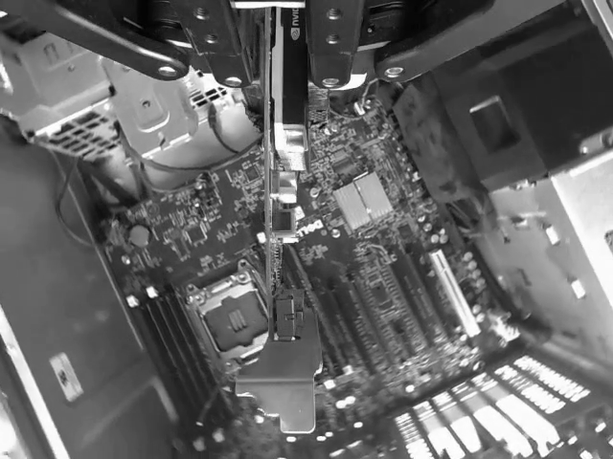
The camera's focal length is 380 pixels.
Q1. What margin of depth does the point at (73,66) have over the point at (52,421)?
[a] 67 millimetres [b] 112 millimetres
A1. a

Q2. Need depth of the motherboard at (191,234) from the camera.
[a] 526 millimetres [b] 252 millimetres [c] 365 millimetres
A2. c

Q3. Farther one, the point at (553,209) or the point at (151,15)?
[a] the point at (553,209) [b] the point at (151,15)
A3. a

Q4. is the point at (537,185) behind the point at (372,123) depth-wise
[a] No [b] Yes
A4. a

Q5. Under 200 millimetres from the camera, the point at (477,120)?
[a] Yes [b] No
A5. b

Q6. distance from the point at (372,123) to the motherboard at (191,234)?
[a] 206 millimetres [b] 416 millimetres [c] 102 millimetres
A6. a

